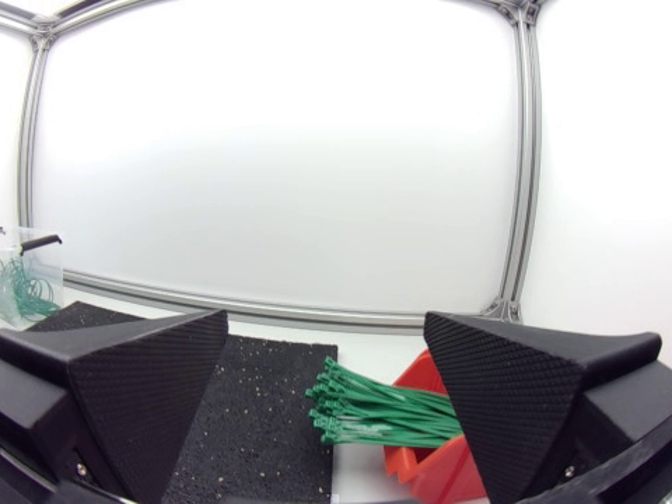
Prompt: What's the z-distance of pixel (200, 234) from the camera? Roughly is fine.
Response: 0.64 meters.

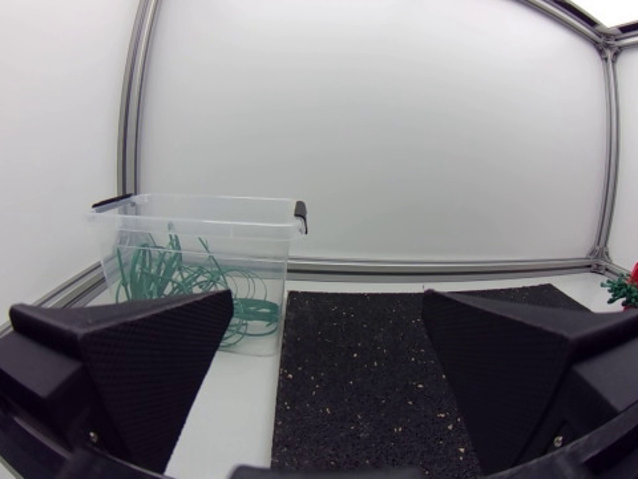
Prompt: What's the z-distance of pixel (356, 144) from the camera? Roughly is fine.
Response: 0.59 meters.

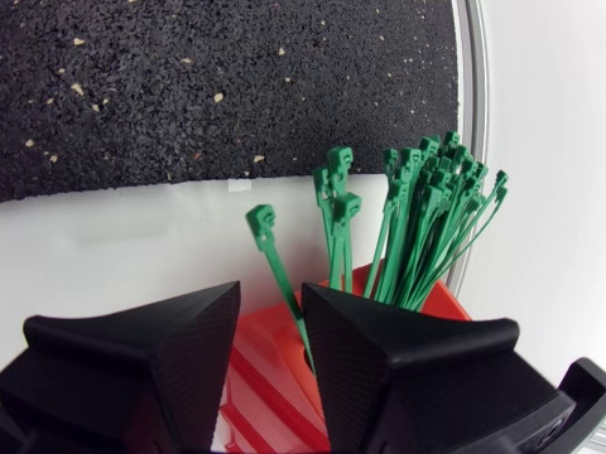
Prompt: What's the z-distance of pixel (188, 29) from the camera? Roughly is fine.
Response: 0.10 meters.

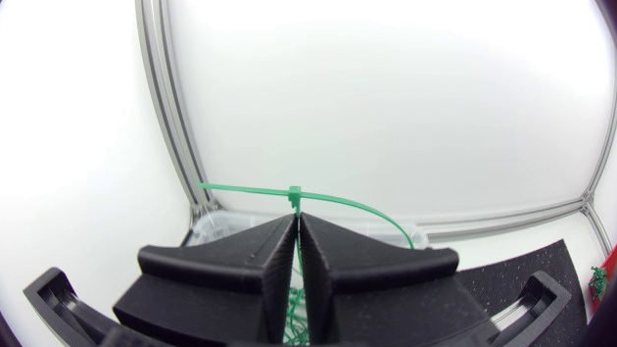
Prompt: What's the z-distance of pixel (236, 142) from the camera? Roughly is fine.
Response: 0.37 meters.

